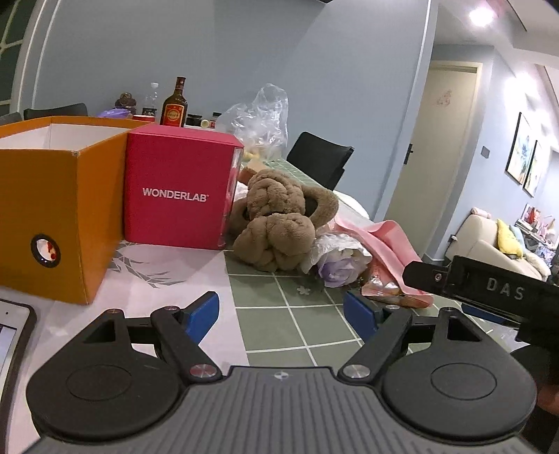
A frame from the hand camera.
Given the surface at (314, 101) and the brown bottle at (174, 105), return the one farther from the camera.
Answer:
the surface at (314, 101)
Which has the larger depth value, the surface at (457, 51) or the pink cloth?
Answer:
the surface at (457, 51)
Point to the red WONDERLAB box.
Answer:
(178, 189)
